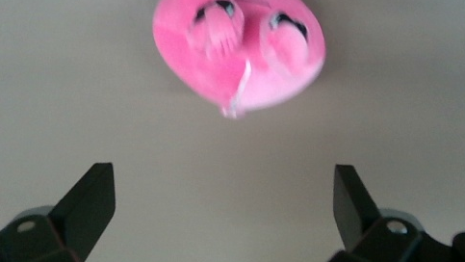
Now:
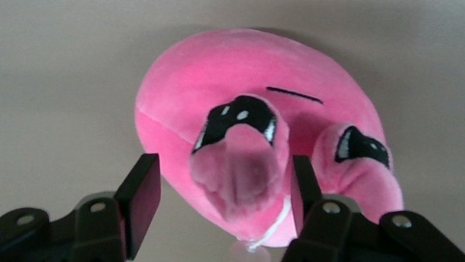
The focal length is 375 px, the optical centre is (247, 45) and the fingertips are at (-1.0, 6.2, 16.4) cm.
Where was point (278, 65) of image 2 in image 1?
out of view
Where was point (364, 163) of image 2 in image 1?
[285, 28]
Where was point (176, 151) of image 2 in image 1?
[179, 40]
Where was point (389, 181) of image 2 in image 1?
[299, 37]
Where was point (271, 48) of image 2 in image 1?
out of view
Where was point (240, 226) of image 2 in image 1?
[222, 90]
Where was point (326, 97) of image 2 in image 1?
[273, 3]
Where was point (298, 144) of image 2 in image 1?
[253, 28]
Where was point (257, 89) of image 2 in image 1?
out of view
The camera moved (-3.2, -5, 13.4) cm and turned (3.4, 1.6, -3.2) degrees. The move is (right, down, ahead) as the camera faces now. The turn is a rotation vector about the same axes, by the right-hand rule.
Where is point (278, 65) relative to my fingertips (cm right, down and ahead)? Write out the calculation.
In image 1: out of view, so can't triangulate
Depth ≈ 22.0 cm
Right of the camera = (x - centre x) × depth / focal length = (278 - 247) × 22.0 / 375 = 1.8 cm
Down from the camera = (y - centre y) × depth / focal length = (65 - 45) × 22.0 / 375 = 1.2 cm
Offset = (right, down, depth) - fingertips = (1.8, 1.2, 22.0) - (-1.0, 6.2, 16.4) = (2.8, -5.0, 5.6) cm
Would closing now pinch that exact spot? no
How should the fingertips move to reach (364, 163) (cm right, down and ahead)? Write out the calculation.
In image 1: (285, 28)
Lens distortion: small
Corrected for the turn = (285, 28) rotated by (-3.4, -1.6, 3.2) degrees = (275, 52)
Shift in y = 52 - 163 = -111 px
Pixels from centre = 52 - 45 = 7 px
Depth = (focal length × move down - pixels from centre × move ahead) / shift = (375 × (-5) - 7 × 13.4) / (-111) = (-1875 - 93.8) / (-111) = -1968.8 / (-111) = 17.7 cm
Right of the camera = (x - centre x) × depth / focal length = (364 - 247) × 17.7 / 375 = 5.5 cm
Down from the camera = (y - centre y) × depth / focal length = (163 - 45) × 17.7 / 375 = 5.6 cm
Offset = (right, down, depth) - fingertips = (5.5, 5.6, 17.7) - (-1.0, 6.2, 16.4) = (6.5, -0.6, 1.3) cm
Would closing now pinch that exact spot? no
